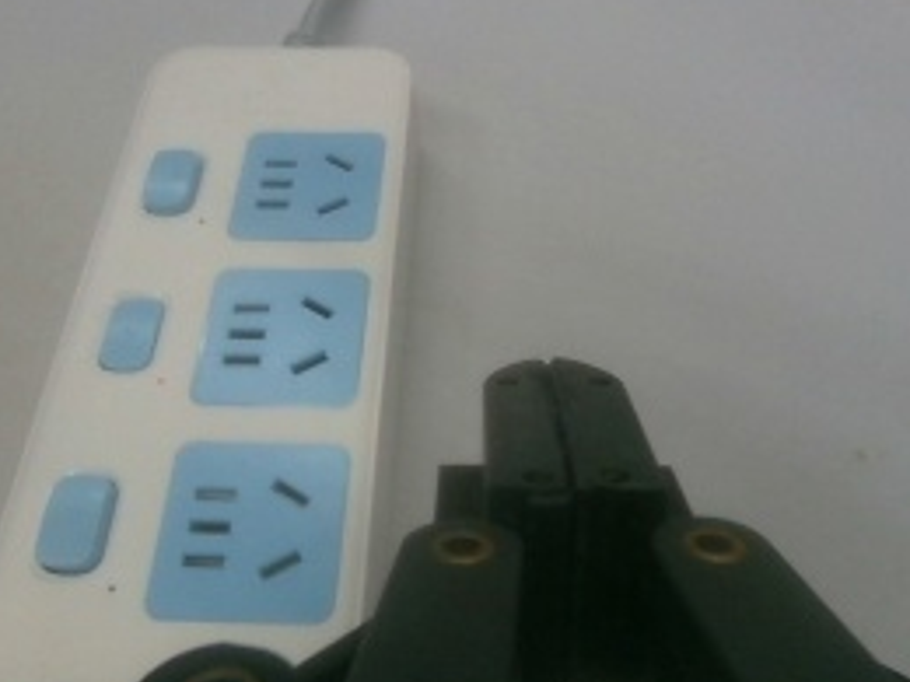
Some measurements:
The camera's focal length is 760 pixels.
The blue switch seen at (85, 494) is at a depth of 5.6 inches.
